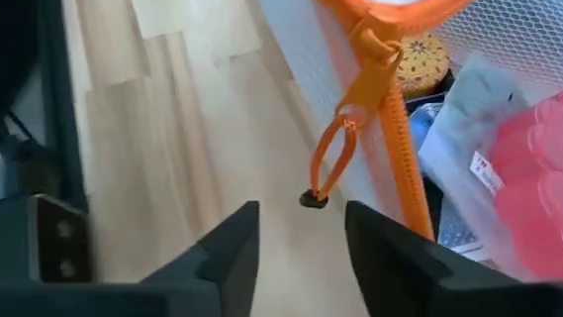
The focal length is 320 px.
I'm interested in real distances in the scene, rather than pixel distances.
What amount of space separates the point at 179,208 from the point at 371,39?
0.481ft

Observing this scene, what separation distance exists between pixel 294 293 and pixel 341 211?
53 millimetres

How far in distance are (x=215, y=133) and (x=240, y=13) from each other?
113mm

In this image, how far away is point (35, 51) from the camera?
22.8cm

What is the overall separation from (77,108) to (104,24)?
7.9cm

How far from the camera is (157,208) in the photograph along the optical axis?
182 mm

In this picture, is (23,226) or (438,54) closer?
(23,226)

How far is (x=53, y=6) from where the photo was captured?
250 millimetres

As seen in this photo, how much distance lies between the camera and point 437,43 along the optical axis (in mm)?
194

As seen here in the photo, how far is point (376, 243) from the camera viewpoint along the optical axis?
0.261 ft

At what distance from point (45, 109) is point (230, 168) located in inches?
5.23

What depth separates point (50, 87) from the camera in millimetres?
215

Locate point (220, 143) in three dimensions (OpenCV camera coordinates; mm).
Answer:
(-39, -10, 203)

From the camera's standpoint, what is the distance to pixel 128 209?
0.592 feet

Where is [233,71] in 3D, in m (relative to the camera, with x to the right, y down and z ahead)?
(-0.035, -0.062, 0.229)

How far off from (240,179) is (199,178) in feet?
0.082

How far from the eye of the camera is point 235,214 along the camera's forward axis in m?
0.092

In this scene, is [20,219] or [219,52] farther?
[219,52]

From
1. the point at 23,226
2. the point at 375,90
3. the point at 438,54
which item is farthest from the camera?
the point at 438,54

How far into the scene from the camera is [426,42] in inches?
7.63

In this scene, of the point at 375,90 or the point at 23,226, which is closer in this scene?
the point at 375,90

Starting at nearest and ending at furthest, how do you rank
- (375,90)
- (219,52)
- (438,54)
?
(375,90) < (438,54) < (219,52)

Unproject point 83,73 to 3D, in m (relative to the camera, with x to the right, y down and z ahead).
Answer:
(-0.141, -0.060, 0.221)
